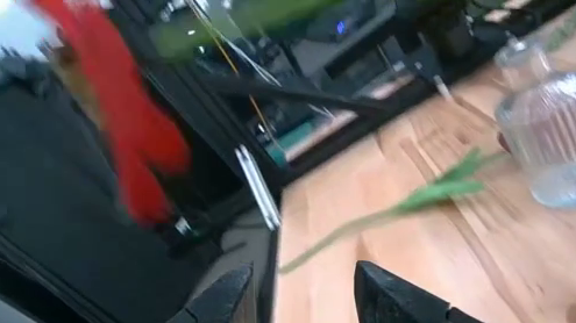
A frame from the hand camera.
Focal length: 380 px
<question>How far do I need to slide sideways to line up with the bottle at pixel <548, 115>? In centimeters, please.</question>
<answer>Right by 17.5 cm.</answer>
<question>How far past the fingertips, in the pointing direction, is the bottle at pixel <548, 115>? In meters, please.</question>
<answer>0.165 m.</answer>
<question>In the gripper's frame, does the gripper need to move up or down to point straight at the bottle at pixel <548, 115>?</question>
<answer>Up.</answer>
